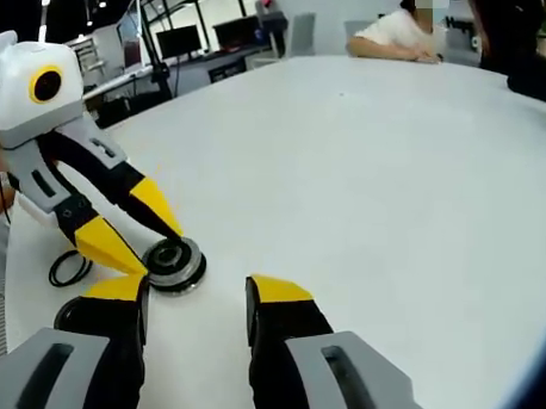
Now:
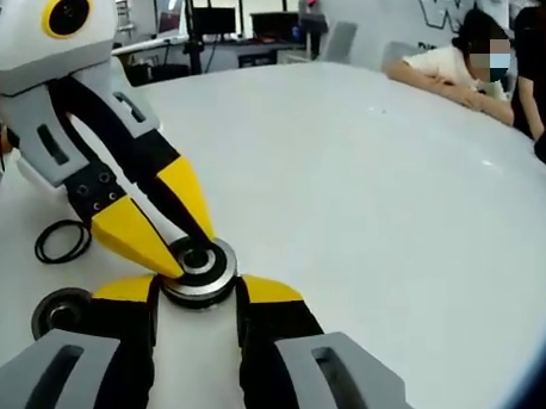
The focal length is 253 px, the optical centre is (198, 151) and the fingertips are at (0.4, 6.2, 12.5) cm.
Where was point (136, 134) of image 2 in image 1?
[110, 166]
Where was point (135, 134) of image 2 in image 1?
[109, 167]
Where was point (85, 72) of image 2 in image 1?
[65, 126]
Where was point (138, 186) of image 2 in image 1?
[119, 206]
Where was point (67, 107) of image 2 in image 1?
[54, 156]
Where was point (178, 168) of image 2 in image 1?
[145, 186]
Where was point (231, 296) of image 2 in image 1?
[202, 280]
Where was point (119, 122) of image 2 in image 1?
[96, 160]
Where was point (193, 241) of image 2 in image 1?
[170, 242]
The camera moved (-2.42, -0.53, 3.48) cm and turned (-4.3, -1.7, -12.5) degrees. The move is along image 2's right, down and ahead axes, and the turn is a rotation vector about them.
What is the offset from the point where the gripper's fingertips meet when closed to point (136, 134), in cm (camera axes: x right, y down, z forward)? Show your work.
Match in image 1: (110, 166)
Lens distortion: too large to triangulate
Depth ~ 13.4 cm
Right of the camera = (x - centre x) * depth / focal length = (136 - 198) * 13.4 / 253 = -3.3 cm
Down from the camera = (y - centre y) * depth / focal length = (134 - 151) * 13.4 / 253 = -0.9 cm
Offset = (right, down, depth) - fingertips = (-3.3, -0.9, 13.4) - (0.4, 6.2, 12.5) = (-3.7, -7.1, 0.9) cm
Between the fingers? no
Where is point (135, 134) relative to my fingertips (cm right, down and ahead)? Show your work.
Match in image 1: (109, 167)
Lens distortion: too large to triangulate
Depth ~ 13.4 cm
Right of the camera = (x - centre x) * depth / focal length = (135 - 198) * 13.4 / 253 = -3.3 cm
Down from the camera = (y - centre y) * depth / focal length = (134 - 151) * 13.4 / 253 = -0.9 cm
Offset = (right, down, depth) - fingertips = (-3.3, -0.9, 13.4) - (0.4, 6.2, 12.5) = (-3.7, -7.1, 0.9) cm
Between the fingers? no
